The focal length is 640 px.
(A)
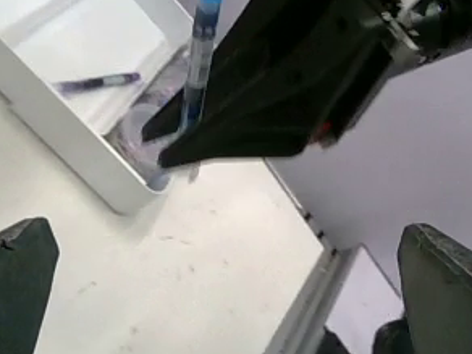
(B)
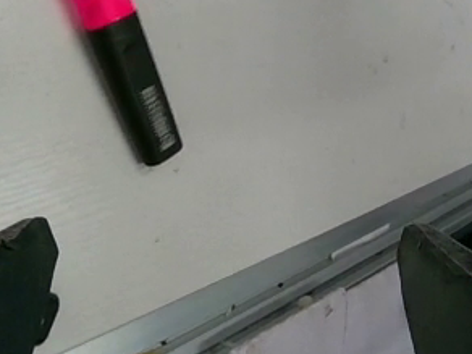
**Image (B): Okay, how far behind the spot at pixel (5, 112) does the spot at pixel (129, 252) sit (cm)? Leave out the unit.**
5.1

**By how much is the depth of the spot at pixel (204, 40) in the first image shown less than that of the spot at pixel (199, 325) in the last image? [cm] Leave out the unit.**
8.6

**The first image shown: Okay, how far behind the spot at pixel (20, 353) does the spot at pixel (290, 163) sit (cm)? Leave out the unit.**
70.0

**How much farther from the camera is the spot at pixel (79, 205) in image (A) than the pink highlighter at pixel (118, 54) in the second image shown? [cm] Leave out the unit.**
21.7

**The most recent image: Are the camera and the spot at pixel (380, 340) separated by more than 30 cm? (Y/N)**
Y

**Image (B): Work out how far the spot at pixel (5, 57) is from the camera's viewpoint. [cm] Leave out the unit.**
26.9

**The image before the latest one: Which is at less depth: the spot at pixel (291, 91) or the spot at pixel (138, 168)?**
spot at pixel (291, 91)

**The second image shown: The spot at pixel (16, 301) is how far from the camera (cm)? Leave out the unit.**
13.0

